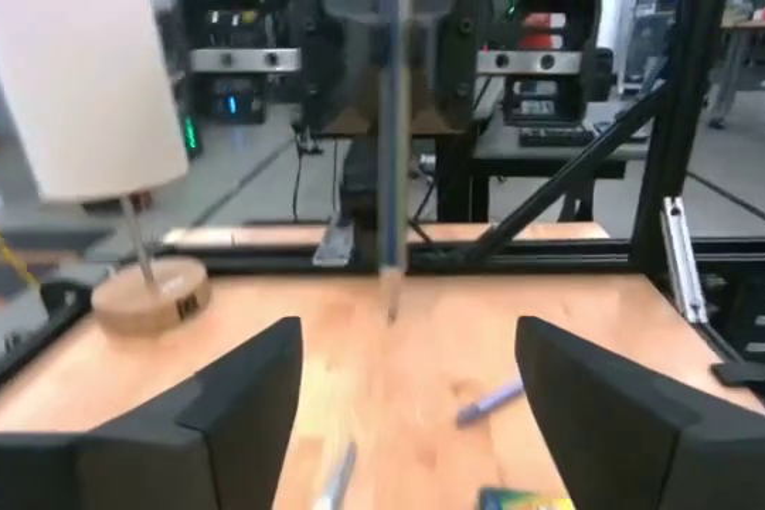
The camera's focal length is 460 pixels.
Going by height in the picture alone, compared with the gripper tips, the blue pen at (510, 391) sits lower.
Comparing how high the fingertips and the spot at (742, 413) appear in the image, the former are higher.
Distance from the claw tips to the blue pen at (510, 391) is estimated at 34 cm.
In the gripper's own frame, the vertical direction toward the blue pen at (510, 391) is down.
